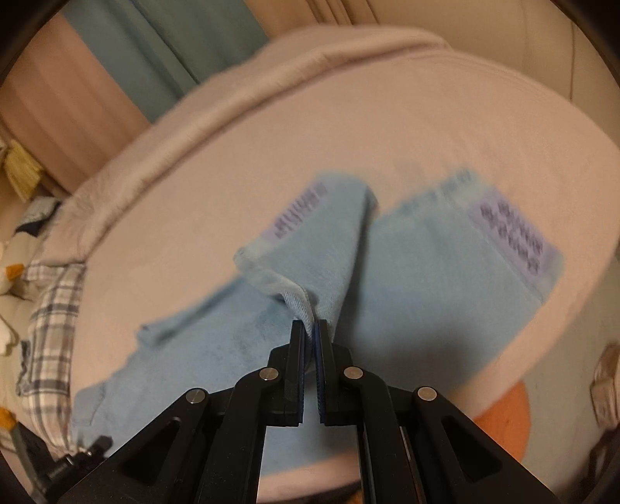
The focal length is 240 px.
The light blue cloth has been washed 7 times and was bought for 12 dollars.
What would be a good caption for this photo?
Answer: A black gripper pinches a light blue cloth with purple patches on a pale pink surface.
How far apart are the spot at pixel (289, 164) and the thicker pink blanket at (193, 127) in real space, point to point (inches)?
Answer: 16.1 inches
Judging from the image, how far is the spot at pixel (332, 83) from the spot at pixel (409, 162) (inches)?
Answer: 14.1 inches
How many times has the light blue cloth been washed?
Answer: The light blue cloth has been washed 7 times.
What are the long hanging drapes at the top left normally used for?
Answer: Covering a window or giving privacy
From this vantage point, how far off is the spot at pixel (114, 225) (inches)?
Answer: 23.5 inches
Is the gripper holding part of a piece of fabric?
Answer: Yes, it is.
